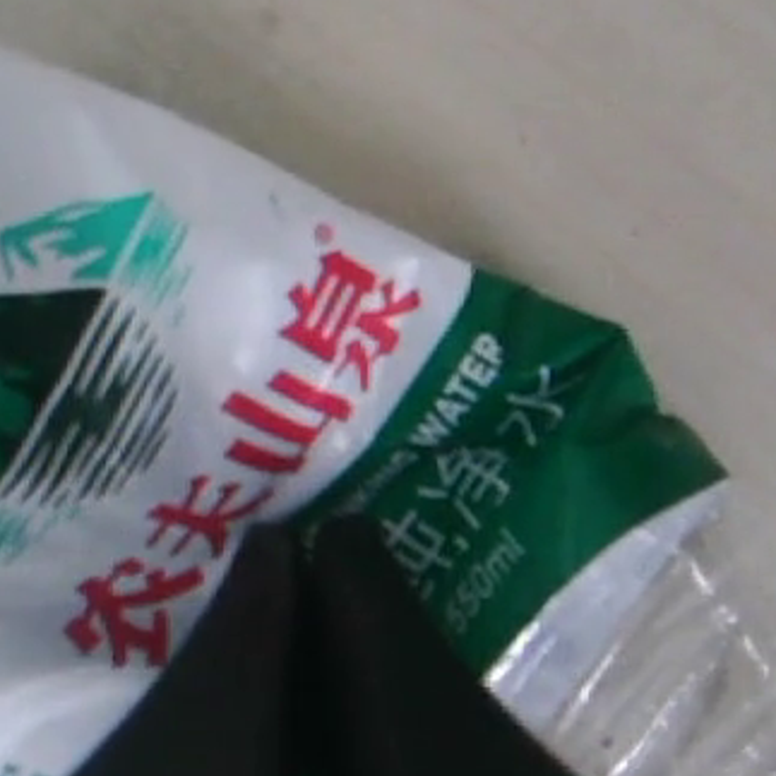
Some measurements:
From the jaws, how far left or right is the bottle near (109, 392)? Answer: left by 1.8 centimeters
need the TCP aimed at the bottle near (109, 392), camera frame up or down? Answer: up
